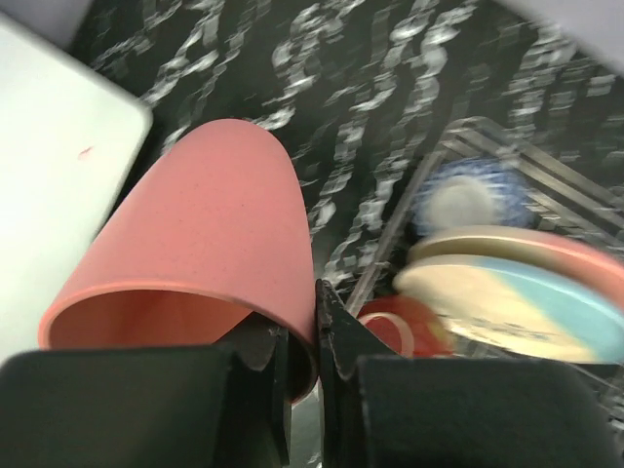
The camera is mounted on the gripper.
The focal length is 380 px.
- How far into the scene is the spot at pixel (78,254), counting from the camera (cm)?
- 40.8 cm
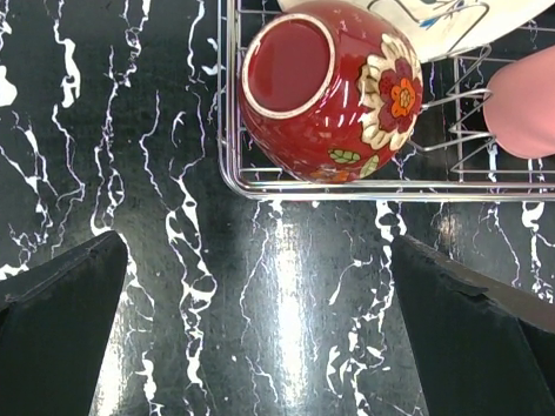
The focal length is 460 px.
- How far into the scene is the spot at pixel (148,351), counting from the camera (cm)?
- 34.0 cm
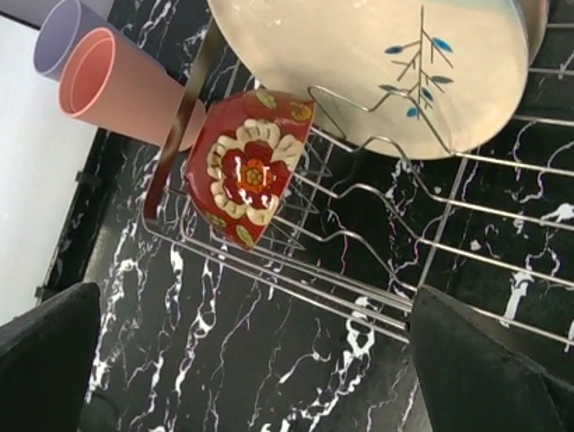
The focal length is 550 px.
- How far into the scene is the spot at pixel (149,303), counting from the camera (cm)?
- 54.5 cm
